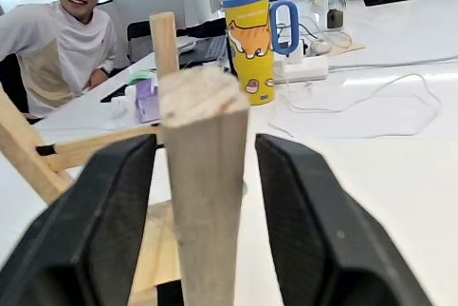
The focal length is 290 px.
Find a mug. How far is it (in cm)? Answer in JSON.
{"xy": [250, 13], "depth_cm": 50.9}
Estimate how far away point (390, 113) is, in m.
0.455
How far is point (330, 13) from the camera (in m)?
0.944
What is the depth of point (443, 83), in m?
0.493
